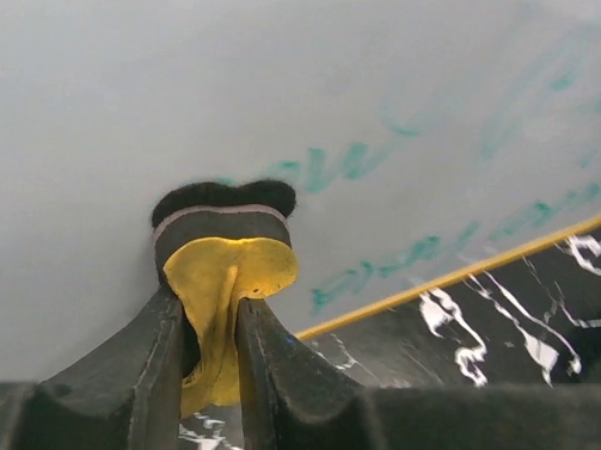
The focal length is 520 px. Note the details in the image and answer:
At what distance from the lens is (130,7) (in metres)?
0.088

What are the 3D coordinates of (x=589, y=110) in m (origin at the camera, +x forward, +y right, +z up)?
(0.166, 0.083, 0.033)

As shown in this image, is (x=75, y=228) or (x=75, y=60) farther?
(x=75, y=228)

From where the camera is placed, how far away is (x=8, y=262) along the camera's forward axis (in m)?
0.116

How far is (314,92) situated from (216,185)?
0.032 metres

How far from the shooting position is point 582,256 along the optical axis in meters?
0.336

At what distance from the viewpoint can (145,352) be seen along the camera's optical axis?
3.51 inches

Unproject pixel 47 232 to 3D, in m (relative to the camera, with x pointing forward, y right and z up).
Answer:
(0.116, -0.060, -0.002)

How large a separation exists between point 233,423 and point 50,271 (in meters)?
0.149

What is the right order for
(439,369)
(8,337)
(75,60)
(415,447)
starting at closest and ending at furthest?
(415,447) < (75,60) < (8,337) < (439,369)

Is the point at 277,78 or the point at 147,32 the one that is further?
the point at 277,78

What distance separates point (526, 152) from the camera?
17.0cm

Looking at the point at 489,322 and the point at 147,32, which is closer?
the point at 147,32

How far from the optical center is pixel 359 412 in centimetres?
3.4

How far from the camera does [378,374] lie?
0.273m

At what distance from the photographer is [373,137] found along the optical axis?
0.451ft

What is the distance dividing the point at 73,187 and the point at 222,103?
3.8 centimetres

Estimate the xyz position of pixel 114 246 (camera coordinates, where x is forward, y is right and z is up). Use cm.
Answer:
(12.7, -4.8, -0.6)

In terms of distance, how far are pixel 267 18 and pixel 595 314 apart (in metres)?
0.295

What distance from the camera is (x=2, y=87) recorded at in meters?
0.087

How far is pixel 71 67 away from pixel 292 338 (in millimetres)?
67

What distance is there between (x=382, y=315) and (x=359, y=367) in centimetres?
3.2

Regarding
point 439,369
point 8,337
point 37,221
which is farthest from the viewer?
point 439,369
